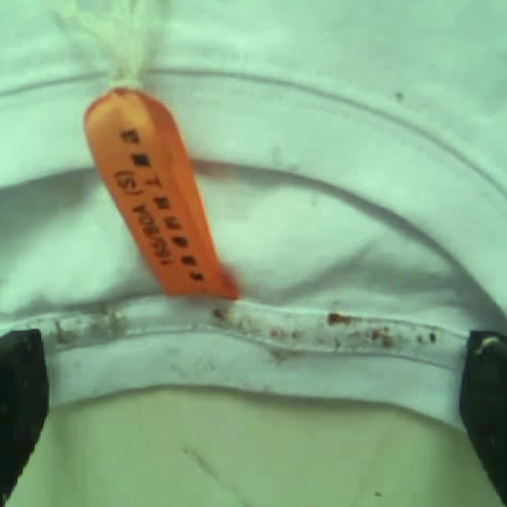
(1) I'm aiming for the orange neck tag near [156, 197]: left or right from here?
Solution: left
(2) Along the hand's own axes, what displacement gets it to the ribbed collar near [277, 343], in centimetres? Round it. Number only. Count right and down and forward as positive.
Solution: 0, 0, 1
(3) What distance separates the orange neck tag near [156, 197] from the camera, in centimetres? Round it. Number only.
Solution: 11
